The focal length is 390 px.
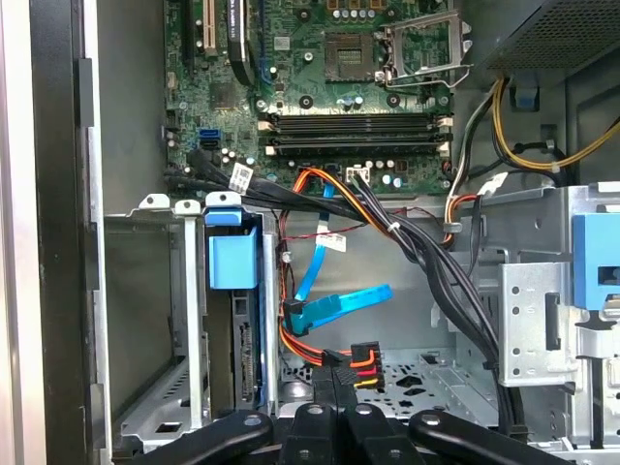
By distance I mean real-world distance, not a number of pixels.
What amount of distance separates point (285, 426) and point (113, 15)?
0.25 metres

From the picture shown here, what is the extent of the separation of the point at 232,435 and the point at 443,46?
13.39 inches

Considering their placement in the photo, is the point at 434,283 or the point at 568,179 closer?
the point at 434,283

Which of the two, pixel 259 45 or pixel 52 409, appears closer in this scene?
pixel 52 409

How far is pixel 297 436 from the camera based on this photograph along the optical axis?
0.10 meters

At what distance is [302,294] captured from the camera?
27.7 cm

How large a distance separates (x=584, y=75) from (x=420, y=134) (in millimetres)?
144

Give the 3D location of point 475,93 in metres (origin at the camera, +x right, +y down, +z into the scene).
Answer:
(0.149, -0.127, 0.339)

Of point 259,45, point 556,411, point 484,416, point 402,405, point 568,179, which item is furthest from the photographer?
point 568,179

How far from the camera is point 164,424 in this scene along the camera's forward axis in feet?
0.67

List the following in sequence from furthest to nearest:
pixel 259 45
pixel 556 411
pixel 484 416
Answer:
pixel 259 45, pixel 484 416, pixel 556 411

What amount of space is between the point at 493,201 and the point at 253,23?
0.21 metres

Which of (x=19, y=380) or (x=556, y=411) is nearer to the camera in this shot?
(x=556, y=411)

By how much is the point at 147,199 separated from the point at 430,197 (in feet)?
0.79

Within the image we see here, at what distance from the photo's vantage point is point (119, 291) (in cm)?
24.3

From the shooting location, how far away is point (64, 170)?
6.75 inches

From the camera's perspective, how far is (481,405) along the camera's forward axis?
250mm

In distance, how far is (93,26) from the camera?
177 millimetres

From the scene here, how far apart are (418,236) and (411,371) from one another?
0.13m

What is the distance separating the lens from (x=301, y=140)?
0.32 metres

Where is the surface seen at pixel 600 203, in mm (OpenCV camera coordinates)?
(142, -16, 184)

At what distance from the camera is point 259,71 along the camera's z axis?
0.31 meters

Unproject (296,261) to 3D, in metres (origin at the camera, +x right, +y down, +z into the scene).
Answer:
(-0.010, 0.022, 0.344)
